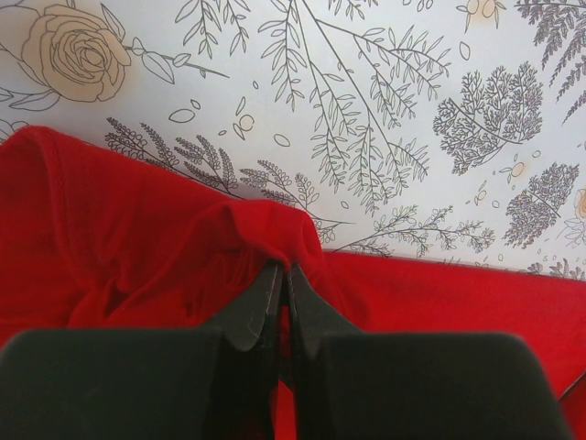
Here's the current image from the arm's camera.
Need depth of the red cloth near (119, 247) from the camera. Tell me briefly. 13.1 cm, roughly.
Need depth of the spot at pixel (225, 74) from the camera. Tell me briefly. 12.4 cm, roughly.
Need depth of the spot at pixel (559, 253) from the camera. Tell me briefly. 27.1 cm, roughly.
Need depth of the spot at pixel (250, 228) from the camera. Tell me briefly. 13.6 cm, roughly.
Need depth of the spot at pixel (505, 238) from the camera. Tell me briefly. 23.5 cm, roughly.
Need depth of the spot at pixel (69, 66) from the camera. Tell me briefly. 10.7 cm, roughly.
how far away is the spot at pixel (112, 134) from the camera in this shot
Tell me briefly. Maybe 12.0 cm.
